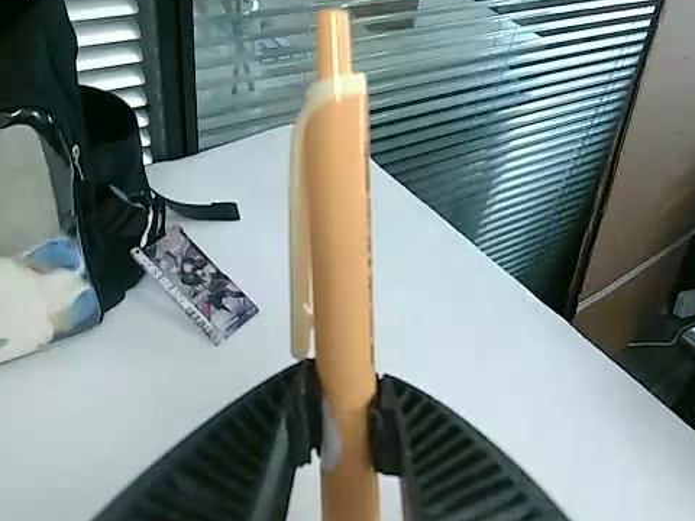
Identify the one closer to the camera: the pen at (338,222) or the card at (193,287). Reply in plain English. In the comparison between the pen at (338,222) and the card at (193,287), the closer to the camera is the pen.
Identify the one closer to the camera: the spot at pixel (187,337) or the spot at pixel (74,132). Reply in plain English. In the comparison between the spot at pixel (187,337) and the spot at pixel (74,132), the closer to the camera is the spot at pixel (74,132).
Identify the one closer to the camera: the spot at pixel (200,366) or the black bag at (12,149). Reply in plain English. In the comparison between the spot at pixel (200,366) and the black bag at (12,149), the closer to the camera is the black bag at (12,149).
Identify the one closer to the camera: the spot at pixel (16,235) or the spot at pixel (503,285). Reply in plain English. In the comparison between the spot at pixel (16,235) and the spot at pixel (503,285), the closer to the camera is the spot at pixel (16,235).
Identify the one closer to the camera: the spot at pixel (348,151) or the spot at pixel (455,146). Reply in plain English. In the comparison between the spot at pixel (348,151) and the spot at pixel (455,146), the closer to the camera is the spot at pixel (348,151).
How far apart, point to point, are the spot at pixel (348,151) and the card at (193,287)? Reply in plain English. A straight line from the spot at pixel (348,151) to the card at (193,287) would be 42.1 cm long.
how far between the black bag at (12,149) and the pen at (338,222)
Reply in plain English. The 3D distance between the black bag at (12,149) and the pen at (338,222) comes to 34.6 cm.
